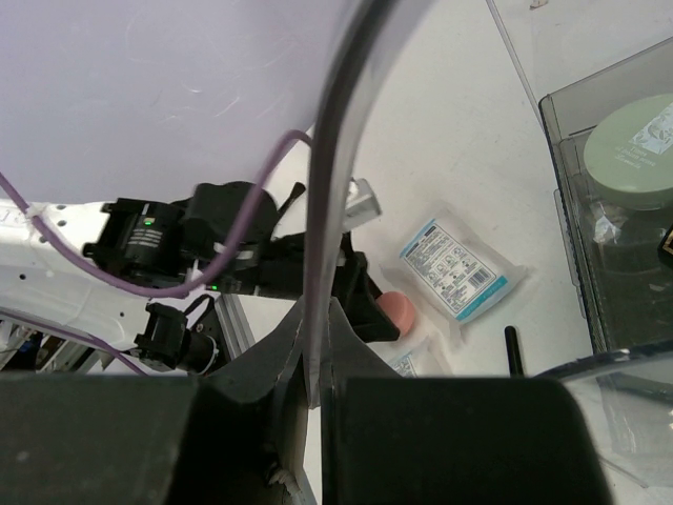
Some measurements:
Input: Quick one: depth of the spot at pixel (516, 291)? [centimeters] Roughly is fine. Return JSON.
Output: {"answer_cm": 42}
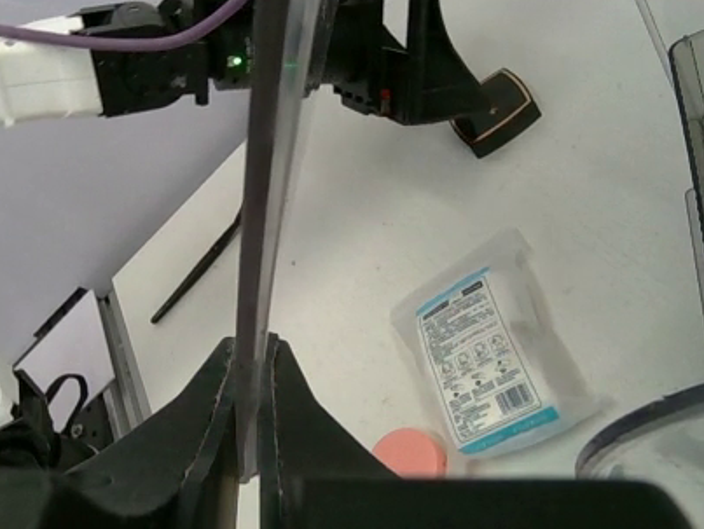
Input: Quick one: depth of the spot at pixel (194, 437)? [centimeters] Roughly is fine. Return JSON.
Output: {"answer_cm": 9}
